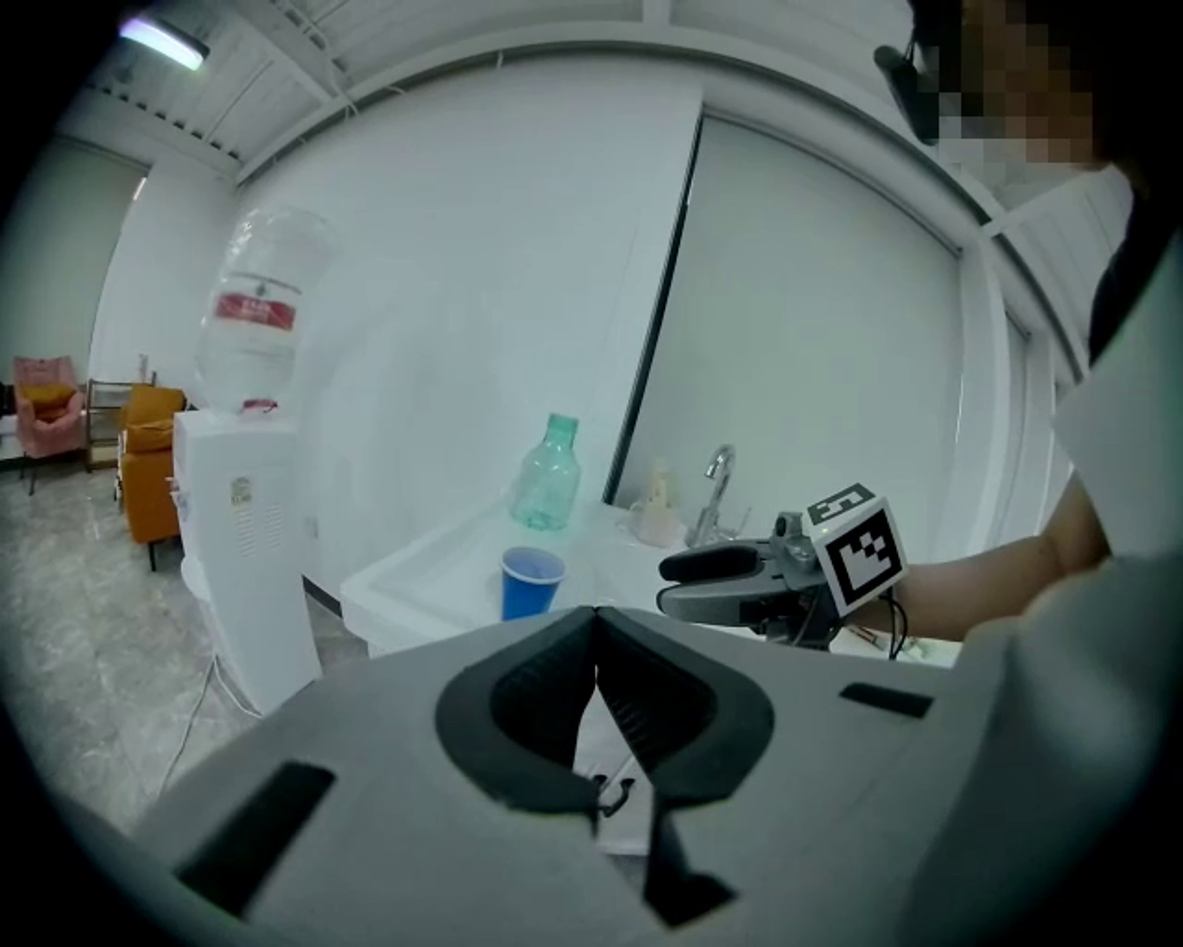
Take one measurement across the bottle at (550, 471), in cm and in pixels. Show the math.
Actual size ≈ 11.8 cm
Edges: (523, 465), (579, 479)
Size in the image = √((579 − 523)² + (479 − 465)²) = 58 px
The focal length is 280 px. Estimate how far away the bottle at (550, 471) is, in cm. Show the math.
Distance from the camera = focal length × actual size ÷ size in the image = 280 × 11.8 ÷ 58 = 57.0 cm
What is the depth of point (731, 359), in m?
0.765
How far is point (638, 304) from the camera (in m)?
0.643
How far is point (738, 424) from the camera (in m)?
0.784
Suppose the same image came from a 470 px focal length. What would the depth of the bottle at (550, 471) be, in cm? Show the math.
Distance from the camera = focal length × actual size ÷ size in the image = 470 × 11.8 ÷ 58 = 95.6 cm
